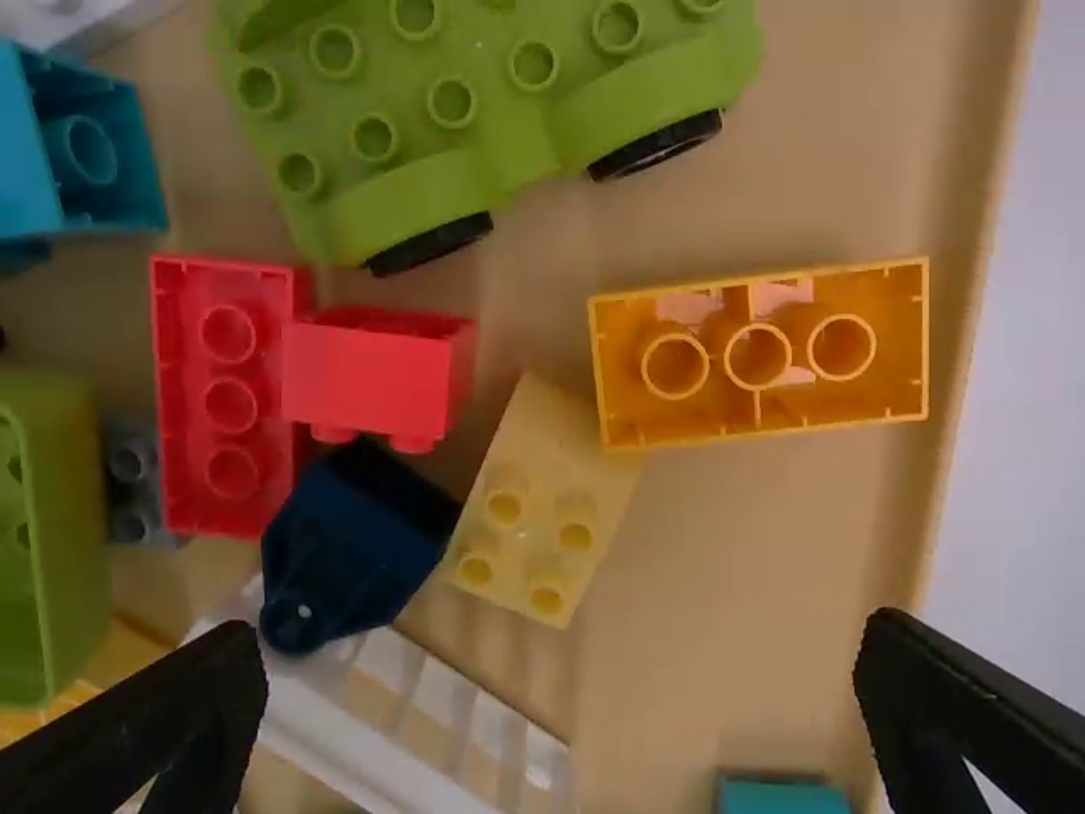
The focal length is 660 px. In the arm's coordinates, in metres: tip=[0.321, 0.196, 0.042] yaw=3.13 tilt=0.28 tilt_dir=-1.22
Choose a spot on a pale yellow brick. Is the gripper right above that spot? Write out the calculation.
Pale yellow brick: at (539, 484)
Spot straight below the gripper: (582, 532)
Offset right in the picture ≈ -0.009 m
Offset up in the picture ≈ 0.011 m
Picture right, in the arm's axes = (cos(yaw), sin(yaw)) = (cos(3.13), sin(3.13)) = (-1.000, 0.012)
Picture up, in the arm's axes = (-sin(yaw), cos(yaw)) = (-0.012, -1.000)
Move = offset right * picture right + offset up * picture up = -0.009 * (-1.000, 0.012) + 0.011 * (-0.012, -1.000) = (0.009, -0.011) m
Target = tip + move = (0.321, 0.196) + (0.009, -0.011) = (0.330, 0.185) m
Length of the move = sqrt(0.009^2 + (-0.011)^2) = 0.014 m
Lined up (within 0.02 m)? 0.014 < 0.02, so yes
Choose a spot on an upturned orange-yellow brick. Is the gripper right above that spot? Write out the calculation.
Upturned orange-yellow brick: at (848, 348)
Spot straight below the gripper: (582, 532)
Offset right in the picture ≈ 0.054 m
Offset up in the picture ≈ 0.040 m
Picture right, in the arm's axes = (cos(yaw), sin(yaw)) = (cos(3.13), sin(3.13)) = (-1.000, 0.012)
Picture up, in the arm's axes = (-sin(yaw), cos(yaw)) = (-0.012, -1.000)
Move = offset right * picture right + offset up * picture up = 0.054 * (-1.000, 0.012) + 0.040 * (-0.012, -1.000) = (-0.054, -0.039) m
Target = tip + move = (0.321, 0.196) + (-0.054, -0.039) = (0.267, 0.157) m
Length of the move = sqrt((-0.054)^2 + (-0.039)^2) = 0.067 m
Lined up (within 0.02 m)? 0.067 >= 0.02, so no
